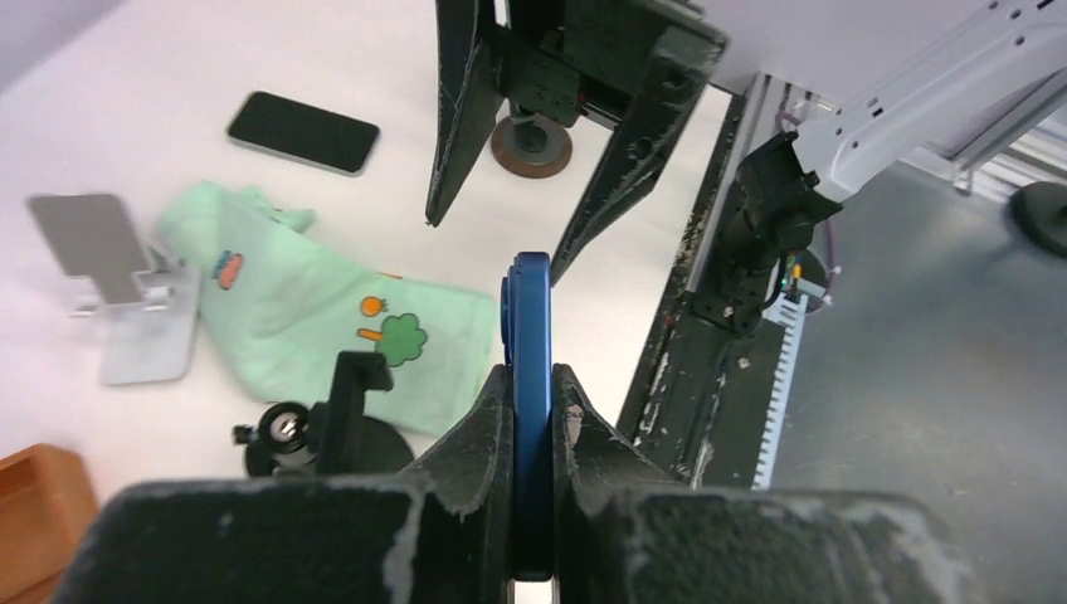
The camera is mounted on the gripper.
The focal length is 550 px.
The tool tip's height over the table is 337 millimetres.
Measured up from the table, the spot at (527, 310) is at 374 millimetres.
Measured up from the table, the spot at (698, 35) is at 361 millimetres.
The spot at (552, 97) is 290 millimetres above the table.
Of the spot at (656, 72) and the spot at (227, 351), the spot at (656, 72) is higher.
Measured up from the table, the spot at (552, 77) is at 301 millimetres.
